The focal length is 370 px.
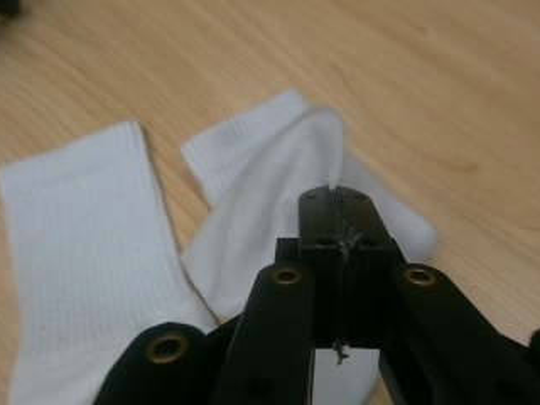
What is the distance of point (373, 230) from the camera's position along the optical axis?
8.3 centimetres

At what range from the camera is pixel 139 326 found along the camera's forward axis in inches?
6.14

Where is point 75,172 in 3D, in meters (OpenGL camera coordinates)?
(-0.096, 0.015, -0.188)

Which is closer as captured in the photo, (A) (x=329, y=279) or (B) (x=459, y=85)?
(A) (x=329, y=279)

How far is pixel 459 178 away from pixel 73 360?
7.53 inches

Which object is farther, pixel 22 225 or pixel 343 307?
pixel 22 225

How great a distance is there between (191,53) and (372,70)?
0.107 m

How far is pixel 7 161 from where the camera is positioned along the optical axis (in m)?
0.199

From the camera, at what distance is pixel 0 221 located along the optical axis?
0.185m

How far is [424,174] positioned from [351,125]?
4.5 centimetres

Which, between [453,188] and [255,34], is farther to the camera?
[255,34]

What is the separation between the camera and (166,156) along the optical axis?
19.4 cm

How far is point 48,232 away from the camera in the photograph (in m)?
0.178

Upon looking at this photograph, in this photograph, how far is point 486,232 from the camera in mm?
166

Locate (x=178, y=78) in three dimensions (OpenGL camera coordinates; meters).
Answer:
(-0.052, 0.071, -0.214)

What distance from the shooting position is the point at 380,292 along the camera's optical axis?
0.250 feet

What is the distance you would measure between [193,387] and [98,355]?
4.69 inches
